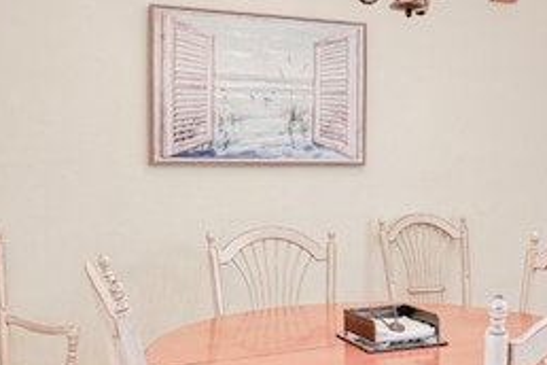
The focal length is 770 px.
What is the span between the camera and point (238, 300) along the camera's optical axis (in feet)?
10.4

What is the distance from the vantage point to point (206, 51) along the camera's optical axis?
315cm

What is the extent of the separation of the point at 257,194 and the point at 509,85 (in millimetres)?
1382

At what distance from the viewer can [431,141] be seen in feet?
11.6

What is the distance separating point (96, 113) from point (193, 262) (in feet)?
2.27

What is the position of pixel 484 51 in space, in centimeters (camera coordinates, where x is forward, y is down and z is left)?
(361, -62, -101)

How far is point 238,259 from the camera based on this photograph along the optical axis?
3.15 meters

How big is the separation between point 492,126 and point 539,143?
29 centimetres

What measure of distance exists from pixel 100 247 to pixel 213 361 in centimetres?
135

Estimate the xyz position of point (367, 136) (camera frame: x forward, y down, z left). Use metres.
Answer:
(3.41, -0.20, -0.43)

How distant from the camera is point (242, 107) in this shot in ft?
10.5

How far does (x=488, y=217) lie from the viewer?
362 cm

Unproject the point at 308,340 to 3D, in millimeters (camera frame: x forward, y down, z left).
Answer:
(2030, 421, -96)

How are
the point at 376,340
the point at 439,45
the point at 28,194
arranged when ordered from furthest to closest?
1. the point at 439,45
2. the point at 28,194
3. the point at 376,340

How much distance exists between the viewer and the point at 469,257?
11.6 ft

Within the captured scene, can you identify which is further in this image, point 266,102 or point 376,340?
point 266,102

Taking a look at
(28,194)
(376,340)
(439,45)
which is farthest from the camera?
(439,45)

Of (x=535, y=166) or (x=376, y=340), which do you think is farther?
(x=535, y=166)

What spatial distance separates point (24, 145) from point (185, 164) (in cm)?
60

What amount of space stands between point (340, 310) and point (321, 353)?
0.60 metres

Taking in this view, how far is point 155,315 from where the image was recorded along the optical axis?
3.11m

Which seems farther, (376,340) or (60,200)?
(60,200)

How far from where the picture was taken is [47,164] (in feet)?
9.81
